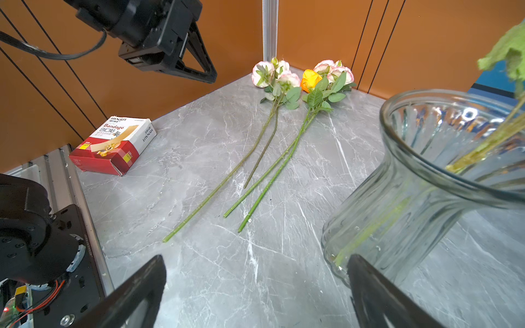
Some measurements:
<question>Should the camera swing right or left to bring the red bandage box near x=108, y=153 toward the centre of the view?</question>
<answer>left</answer>
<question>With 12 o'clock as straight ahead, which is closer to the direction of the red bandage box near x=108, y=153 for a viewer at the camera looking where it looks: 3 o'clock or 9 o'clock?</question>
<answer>9 o'clock</answer>
